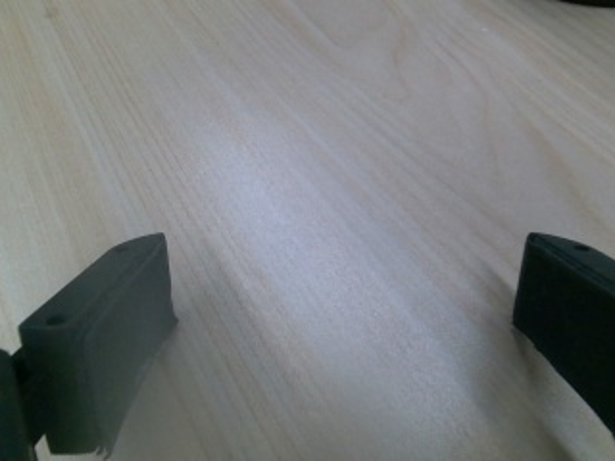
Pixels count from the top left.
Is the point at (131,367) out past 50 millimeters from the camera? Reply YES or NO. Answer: YES
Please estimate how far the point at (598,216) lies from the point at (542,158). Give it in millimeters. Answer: It's about 22 millimeters.
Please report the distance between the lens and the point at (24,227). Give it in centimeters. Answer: 11.3 centimeters or so.
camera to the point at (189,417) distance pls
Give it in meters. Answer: Estimated at 0.091 meters.
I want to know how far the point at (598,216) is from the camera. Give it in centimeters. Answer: Estimated at 11.4 centimeters.
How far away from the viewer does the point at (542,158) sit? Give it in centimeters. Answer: Its depth is about 12.3 centimeters.
